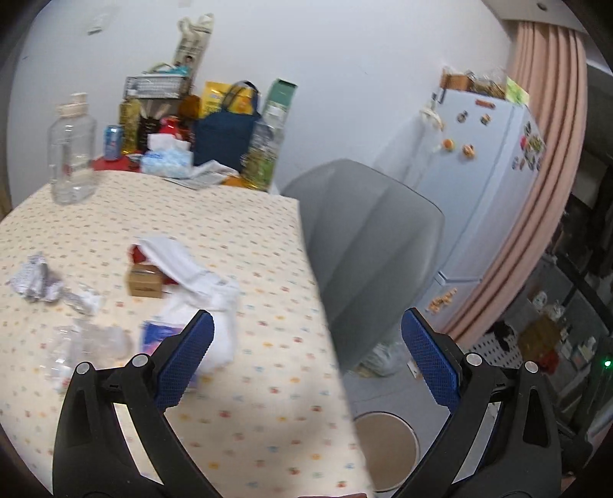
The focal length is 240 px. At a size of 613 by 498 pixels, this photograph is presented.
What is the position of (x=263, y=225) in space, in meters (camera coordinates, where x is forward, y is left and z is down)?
(0.470, 0.086, -0.041)

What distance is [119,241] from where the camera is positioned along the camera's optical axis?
11.11 inches

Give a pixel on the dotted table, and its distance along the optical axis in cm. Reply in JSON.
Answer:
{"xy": [248, 230], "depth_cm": 43.5}

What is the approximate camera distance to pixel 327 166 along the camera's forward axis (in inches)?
26.88

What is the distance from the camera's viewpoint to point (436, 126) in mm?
926

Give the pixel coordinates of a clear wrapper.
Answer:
(87, 341)

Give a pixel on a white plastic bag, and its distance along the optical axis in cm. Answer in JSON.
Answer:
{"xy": [199, 284], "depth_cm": 23.4}

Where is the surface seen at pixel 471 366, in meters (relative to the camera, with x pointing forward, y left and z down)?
(0.059, -0.058, 0.042)

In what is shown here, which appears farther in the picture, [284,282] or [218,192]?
[218,192]

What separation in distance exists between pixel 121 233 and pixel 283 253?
28.5 cm

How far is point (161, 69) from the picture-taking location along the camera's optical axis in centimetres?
59.0

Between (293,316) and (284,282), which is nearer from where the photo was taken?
(293,316)

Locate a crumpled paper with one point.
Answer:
(34, 278)

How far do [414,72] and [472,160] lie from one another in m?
0.550

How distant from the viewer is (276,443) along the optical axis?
0.493 ft

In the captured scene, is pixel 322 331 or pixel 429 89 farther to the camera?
pixel 429 89

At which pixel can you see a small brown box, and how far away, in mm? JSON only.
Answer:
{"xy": [145, 282], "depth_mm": 219}

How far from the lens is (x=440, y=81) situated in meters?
0.896

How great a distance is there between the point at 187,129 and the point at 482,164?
119.7 centimetres

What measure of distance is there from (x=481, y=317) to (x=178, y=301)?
1436 millimetres

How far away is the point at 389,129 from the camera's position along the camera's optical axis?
3.378 feet

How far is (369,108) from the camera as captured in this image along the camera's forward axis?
953mm
